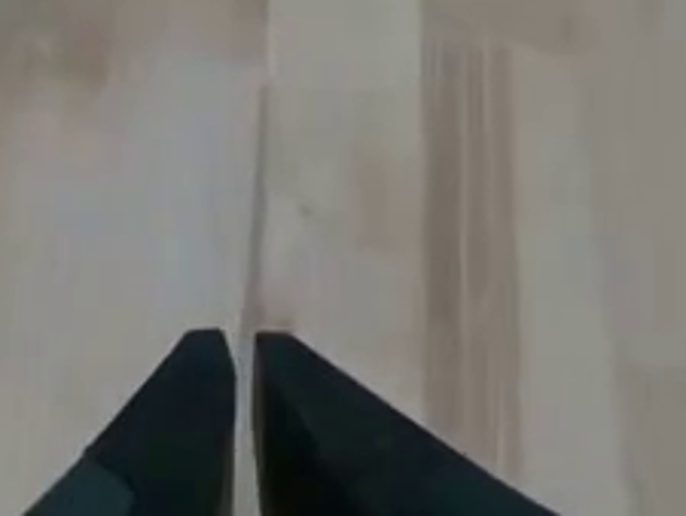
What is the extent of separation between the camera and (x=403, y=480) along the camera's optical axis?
7.4 cm

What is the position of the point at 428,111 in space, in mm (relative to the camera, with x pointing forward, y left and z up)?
(298, -24, 43)

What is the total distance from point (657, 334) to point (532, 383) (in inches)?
1.44

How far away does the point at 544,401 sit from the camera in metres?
0.26

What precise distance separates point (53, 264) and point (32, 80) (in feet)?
0.21

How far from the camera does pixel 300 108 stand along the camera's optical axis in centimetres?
29.3

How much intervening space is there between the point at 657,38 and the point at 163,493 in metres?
0.28

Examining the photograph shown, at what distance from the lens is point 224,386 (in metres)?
0.09

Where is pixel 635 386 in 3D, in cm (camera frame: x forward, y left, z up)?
(26.6, -7.1, -3.1)

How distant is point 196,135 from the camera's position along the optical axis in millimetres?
285

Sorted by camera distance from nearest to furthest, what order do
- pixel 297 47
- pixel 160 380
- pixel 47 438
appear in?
1. pixel 160 380
2. pixel 47 438
3. pixel 297 47

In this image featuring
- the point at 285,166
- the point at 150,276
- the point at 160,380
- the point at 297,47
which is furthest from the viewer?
the point at 297,47

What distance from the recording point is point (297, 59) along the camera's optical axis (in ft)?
0.99

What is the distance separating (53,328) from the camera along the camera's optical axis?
0.25 metres

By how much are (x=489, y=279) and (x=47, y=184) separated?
12.4cm

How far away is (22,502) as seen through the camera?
23.1 cm

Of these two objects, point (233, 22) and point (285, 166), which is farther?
point (233, 22)

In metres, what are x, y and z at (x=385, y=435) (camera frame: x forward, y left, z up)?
(0.082, -0.003, -0.014)

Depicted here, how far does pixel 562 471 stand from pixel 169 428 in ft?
0.62

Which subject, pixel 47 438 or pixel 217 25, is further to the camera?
pixel 217 25

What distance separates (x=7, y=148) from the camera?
0.28 m

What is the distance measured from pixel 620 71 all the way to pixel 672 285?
0.231ft

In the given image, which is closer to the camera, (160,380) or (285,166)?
(160,380)
